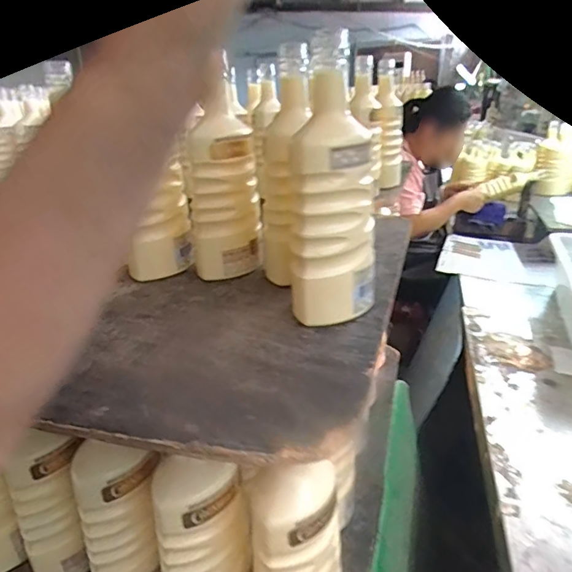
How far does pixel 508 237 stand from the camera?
1682 mm

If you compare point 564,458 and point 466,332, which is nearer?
point 564,458

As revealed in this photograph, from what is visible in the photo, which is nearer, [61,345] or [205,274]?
[61,345]

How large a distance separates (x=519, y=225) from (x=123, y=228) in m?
1.668

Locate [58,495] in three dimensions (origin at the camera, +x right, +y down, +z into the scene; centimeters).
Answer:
(-22.4, 20.7, 46.7)

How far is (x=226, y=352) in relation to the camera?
419mm

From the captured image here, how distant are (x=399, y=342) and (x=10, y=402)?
1531 millimetres

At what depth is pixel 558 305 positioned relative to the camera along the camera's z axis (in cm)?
114.8

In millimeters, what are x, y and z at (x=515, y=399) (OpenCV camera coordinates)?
(391, 194, 808)

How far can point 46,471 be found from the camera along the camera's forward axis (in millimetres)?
450

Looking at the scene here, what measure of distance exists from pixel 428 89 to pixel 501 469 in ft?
3.834

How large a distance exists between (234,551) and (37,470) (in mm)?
199

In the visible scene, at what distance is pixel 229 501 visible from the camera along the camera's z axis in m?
0.416

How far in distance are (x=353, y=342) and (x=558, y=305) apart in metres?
0.941

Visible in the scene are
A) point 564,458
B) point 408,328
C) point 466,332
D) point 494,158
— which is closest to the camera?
point 564,458

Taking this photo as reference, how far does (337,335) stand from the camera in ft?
1.445

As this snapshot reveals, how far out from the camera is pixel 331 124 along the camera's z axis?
0.402m

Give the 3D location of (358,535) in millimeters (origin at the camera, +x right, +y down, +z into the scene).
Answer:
(83, 286, 543)

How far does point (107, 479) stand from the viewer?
1.374 ft

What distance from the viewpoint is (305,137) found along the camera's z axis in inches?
15.39

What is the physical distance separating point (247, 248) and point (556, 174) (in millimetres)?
1494

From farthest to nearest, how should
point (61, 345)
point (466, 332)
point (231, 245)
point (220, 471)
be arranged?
point (466, 332), point (231, 245), point (220, 471), point (61, 345)

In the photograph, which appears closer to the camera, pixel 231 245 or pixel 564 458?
pixel 231 245
